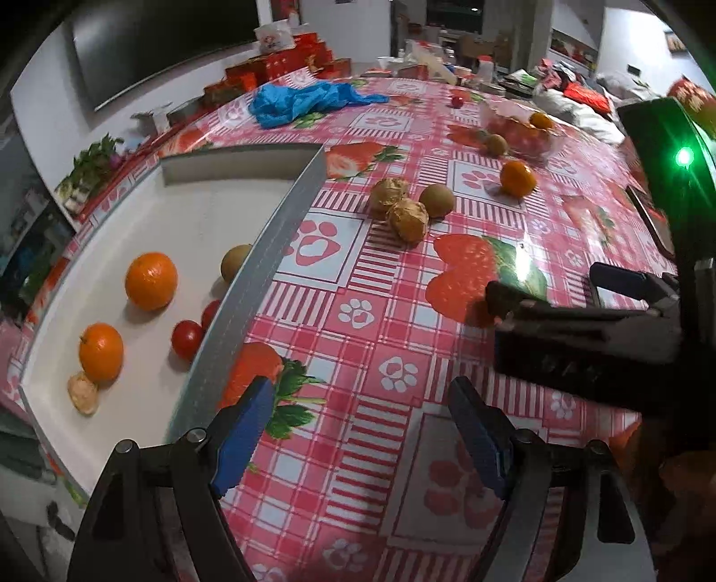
<question>Say the depth of the white tray at pixel (277, 215). Use meters. No need to be exact. Tell me briefly.</question>
<answer>Depth: 0.15 m.</answer>
<question>Calculate the distance from pixel (171, 383) to pixel (506, 306). Use meters. No need to be exact. Tell me briefly.</question>
<answer>About 0.19 m, straight-line.</answer>
<question>Along the viewing direction, how far away is pixel (171, 383) in meters? No need to be exact. Tell me briefly.</question>
<answer>Maybe 0.13 m.</answer>
<question>Estimate the distance between the camera and pixel (584, 296). Use meters. No need to be exact. Tell me briefly.</question>
<answer>0.15 m.</answer>
<question>Can you estimate how far the white tray at pixel (277, 215) is from pixel (279, 166) in meters? No need to be exact. Tell me briefly.</question>
<answer>approx 0.10 m</answer>
<question>Depth check: which is nearer the camera, pixel (551, 500) or pixel (279, 166)? Tell me briefly.</question>
<answer>That's pixel (551, 500).</answer>
